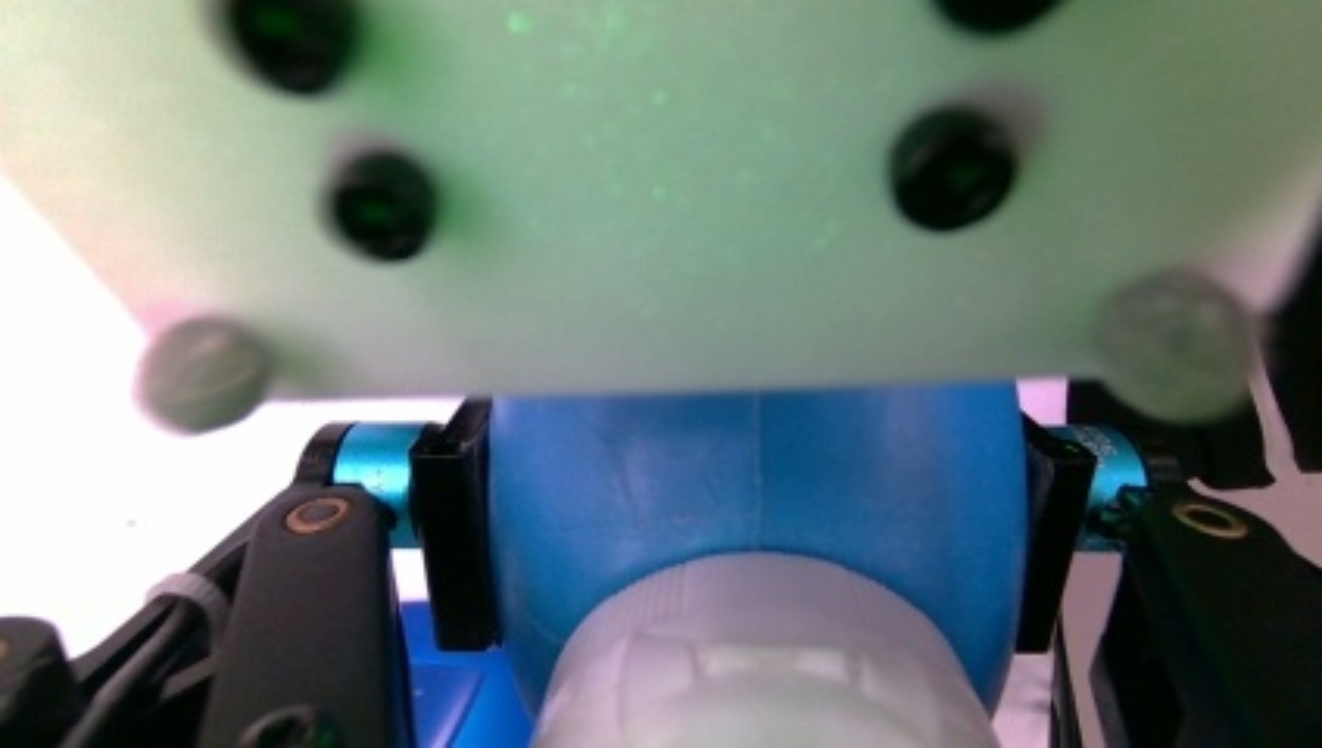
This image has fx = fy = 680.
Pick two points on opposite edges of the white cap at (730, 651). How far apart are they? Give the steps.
Actual span ≈ 3.6 cm
Opposite edges: (565, 651), (949, 651)
Span in pixels = 949 − 565 = 384 px
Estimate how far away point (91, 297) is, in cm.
27.4
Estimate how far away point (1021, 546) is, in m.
0.076
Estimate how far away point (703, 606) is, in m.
0.062
